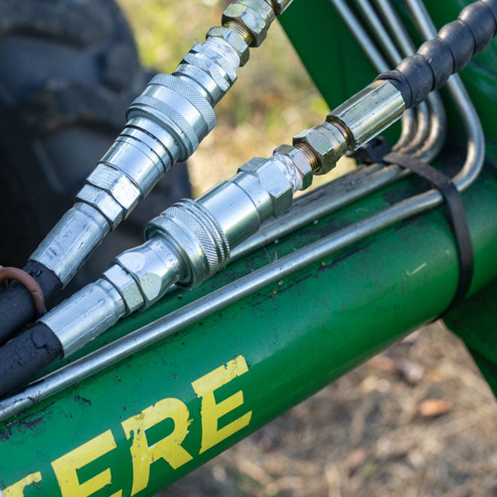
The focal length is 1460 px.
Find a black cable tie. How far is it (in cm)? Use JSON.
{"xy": [451, 202], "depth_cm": 83.6}
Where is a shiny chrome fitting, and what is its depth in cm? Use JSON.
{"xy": [176, 111], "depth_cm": 72.3}
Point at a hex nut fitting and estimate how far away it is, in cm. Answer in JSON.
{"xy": [271, 182], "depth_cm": 72.2}
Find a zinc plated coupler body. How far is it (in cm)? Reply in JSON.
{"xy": [220, 219], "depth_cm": 70.9}
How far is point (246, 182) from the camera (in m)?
0.719
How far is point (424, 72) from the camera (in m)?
0.751
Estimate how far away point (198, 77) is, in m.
0.734
